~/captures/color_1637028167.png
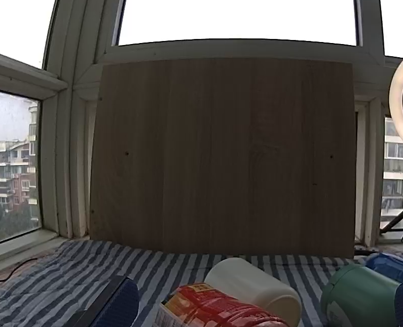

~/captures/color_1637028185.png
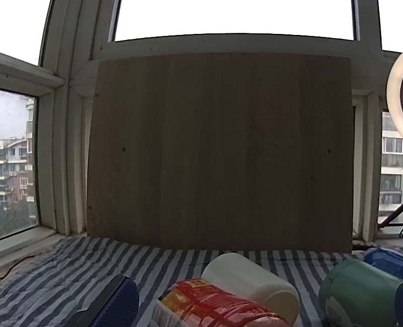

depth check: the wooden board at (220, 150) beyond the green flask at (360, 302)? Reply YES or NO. YES.
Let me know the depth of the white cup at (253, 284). 27.5 centimeters.
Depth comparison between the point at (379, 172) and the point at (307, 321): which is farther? The point at (379, 172).
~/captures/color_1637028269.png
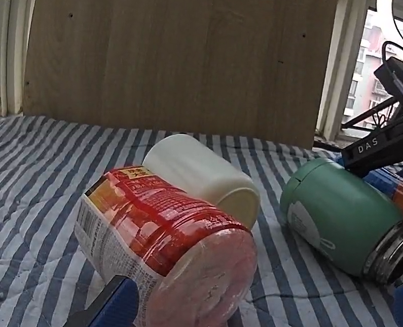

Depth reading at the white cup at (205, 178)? 23.4 centimeters.
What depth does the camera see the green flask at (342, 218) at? 22.0 centimeters.
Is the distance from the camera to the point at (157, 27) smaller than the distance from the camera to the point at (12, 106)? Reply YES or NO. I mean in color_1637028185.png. NO.
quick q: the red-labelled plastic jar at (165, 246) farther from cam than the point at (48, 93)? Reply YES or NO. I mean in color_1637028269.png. NO.
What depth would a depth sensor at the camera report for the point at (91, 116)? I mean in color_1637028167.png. 73.1 centimeters.
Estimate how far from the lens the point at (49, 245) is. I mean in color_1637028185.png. 57.1 centimeters.
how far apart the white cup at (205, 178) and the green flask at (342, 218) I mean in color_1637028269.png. 11.0 centimeters.
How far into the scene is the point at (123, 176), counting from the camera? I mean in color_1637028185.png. 62.7 centimeters.
